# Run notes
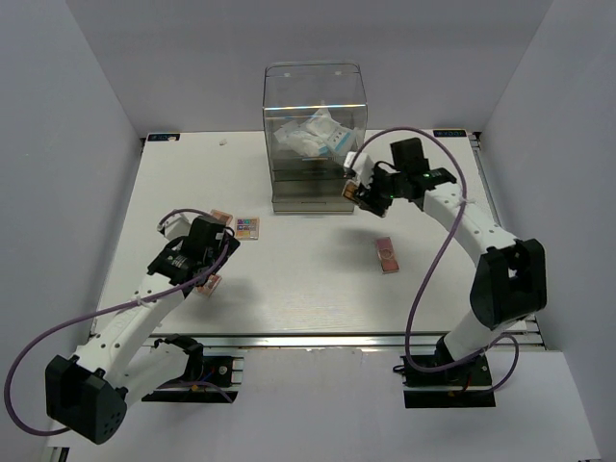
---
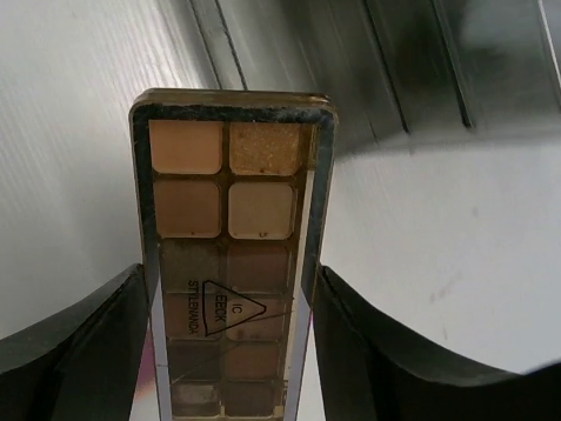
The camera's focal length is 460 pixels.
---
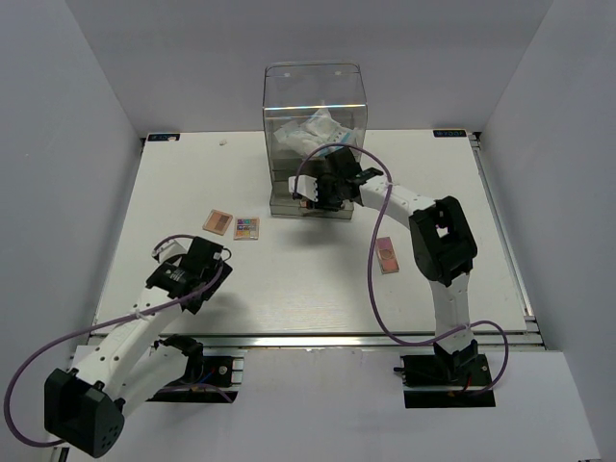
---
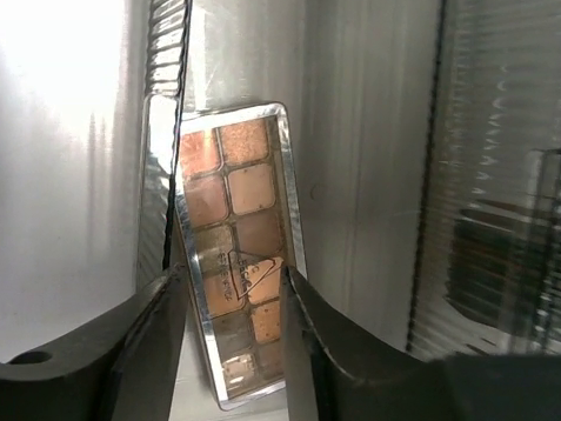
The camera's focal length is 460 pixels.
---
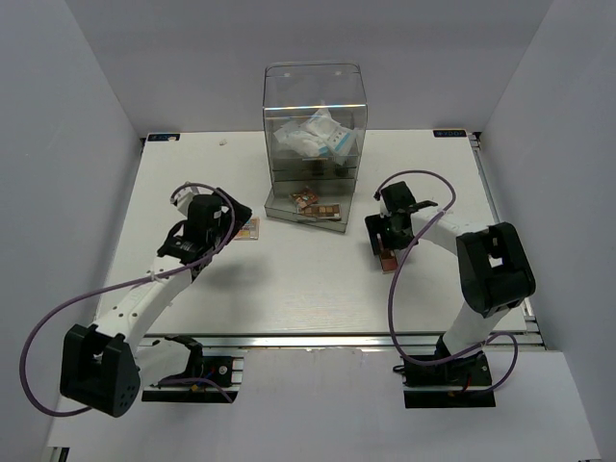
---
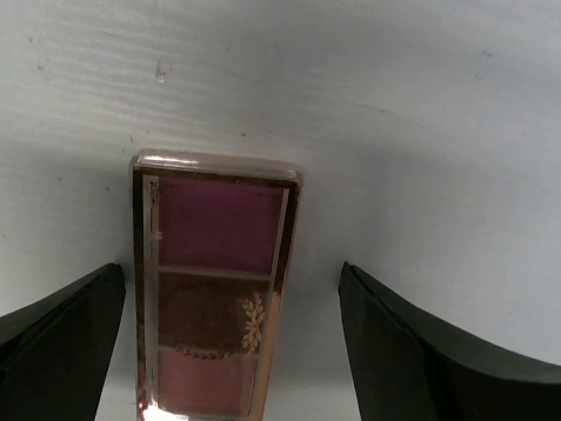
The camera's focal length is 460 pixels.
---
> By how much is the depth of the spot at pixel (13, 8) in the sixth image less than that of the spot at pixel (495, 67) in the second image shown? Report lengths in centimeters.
8.7 cm
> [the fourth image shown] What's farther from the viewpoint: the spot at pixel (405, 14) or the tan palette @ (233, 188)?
The spot at pixel (405, 14)
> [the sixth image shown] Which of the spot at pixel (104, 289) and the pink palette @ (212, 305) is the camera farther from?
The pink palette @ (212, 305)
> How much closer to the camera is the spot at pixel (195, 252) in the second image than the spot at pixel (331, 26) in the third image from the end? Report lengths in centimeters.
7.3 cm
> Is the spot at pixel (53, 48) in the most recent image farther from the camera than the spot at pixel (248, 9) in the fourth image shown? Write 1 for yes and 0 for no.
0
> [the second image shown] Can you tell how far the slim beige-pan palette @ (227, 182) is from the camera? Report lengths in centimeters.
Approximately 12.0 cm
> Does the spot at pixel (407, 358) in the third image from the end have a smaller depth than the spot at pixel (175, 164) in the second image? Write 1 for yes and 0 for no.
1
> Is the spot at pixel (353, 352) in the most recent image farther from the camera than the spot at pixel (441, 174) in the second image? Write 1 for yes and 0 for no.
0
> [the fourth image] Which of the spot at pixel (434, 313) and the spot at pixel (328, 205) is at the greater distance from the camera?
The spot at pixel (328, 205)
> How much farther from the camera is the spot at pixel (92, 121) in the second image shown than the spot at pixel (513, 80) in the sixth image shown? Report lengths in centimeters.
14.2 cm
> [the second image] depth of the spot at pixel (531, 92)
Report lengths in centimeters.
Approximately 18.5 cm
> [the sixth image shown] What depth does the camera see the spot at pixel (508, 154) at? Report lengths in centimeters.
Approximately 13.4 cm
